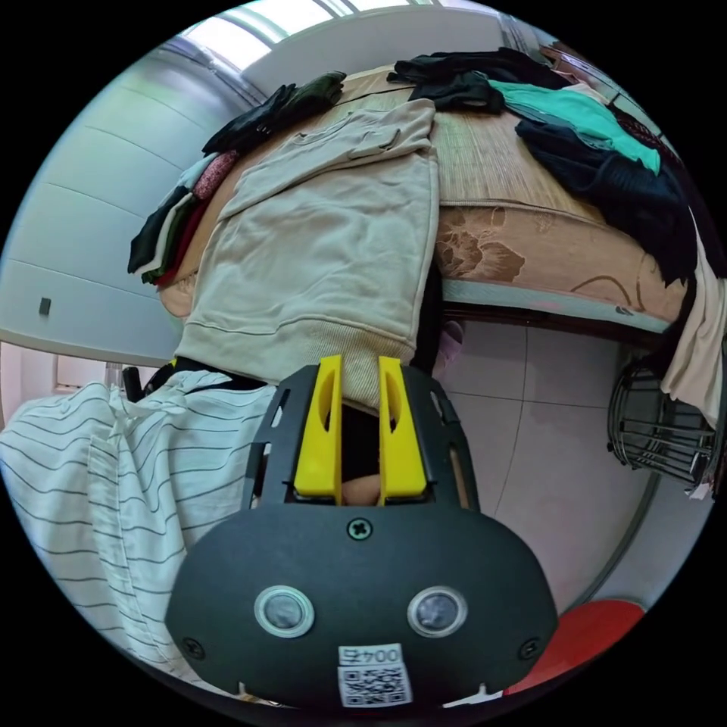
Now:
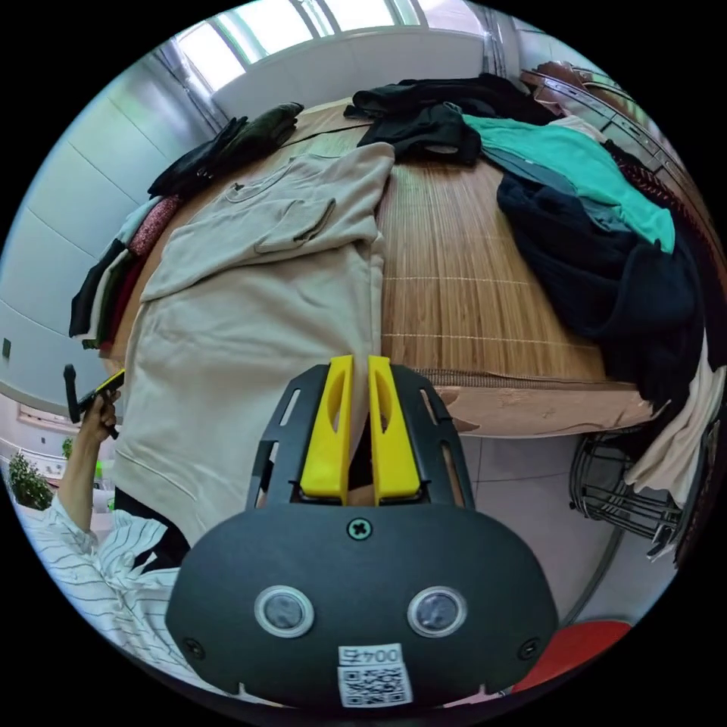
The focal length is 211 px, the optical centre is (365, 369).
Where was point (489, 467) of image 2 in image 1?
[534, 388]
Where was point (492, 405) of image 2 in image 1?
[529, 232]
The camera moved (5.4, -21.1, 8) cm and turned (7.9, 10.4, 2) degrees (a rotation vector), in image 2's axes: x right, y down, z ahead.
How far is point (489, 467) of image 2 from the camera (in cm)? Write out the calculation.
Match in image 1: (534, 388)
Lens distortion: too large to triangulate
Depth by eye ≈ 64.4 cm
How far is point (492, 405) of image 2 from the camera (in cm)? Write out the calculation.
Match in image 1: (529, 232)
Lens distortion: too large to triangulate
Depth by eye ≈ 19.9 cm
